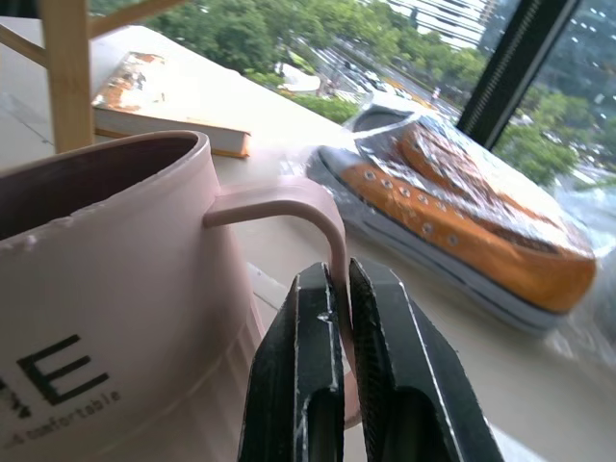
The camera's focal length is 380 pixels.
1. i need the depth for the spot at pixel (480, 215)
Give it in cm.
Measured from the camera, the spot at pixel (480, 215) is 31.1 cm away.
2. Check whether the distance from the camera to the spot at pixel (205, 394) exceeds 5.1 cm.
Yes.
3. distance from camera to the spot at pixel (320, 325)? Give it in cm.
Seen from the camera, the spot at pixel (320, 325) lies at a depth of 7.0 cm.
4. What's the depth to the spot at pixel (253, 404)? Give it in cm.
The z-distance from the camera to the spot at pixel (253, 404) is 6.0 cm.
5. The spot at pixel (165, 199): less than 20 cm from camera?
Yes.
